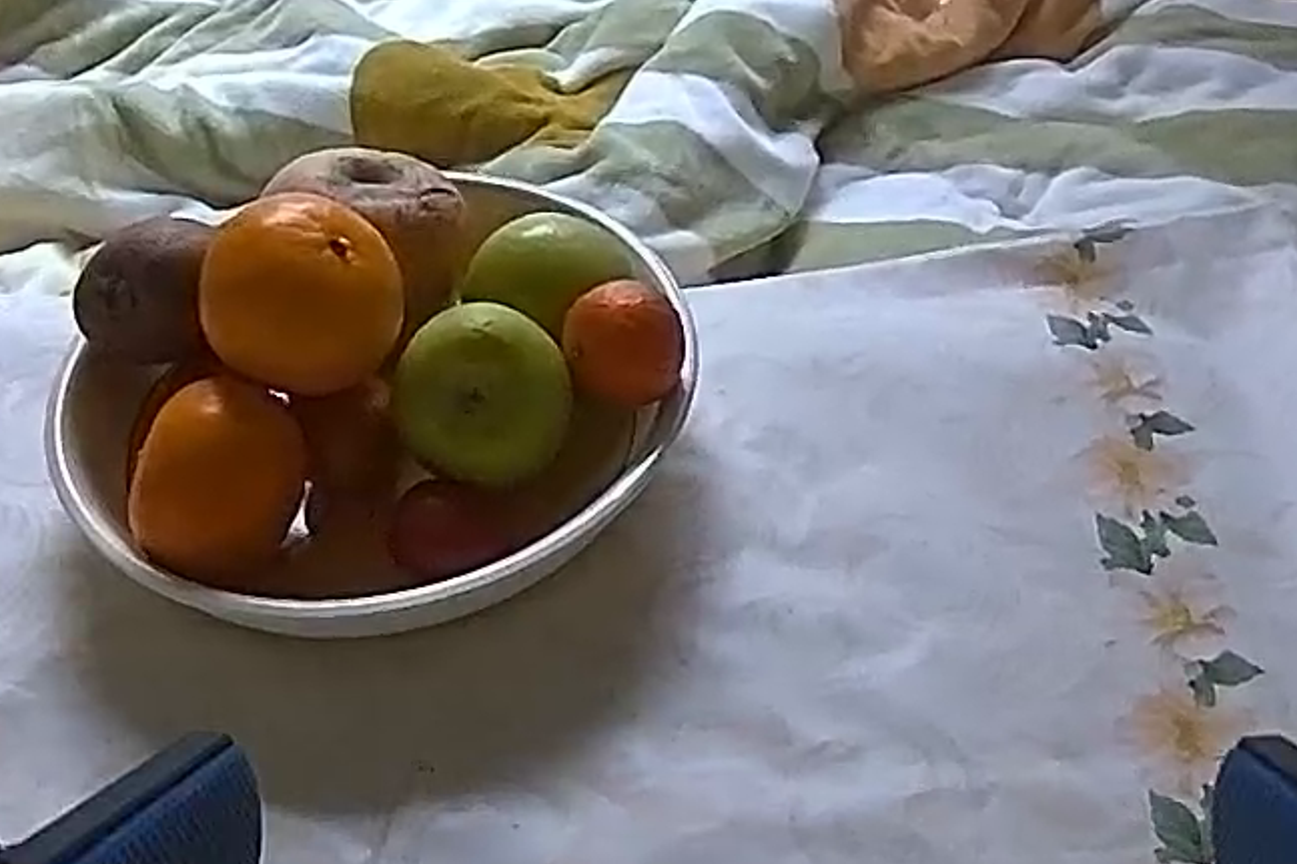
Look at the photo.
If this image were displayed mirrored, would the part of the bowl at (353,586) show up on the right or left half? Answer: right
Would cropping away the right half of this picture keep the tangerine at (297,279) in view? Answer: yes
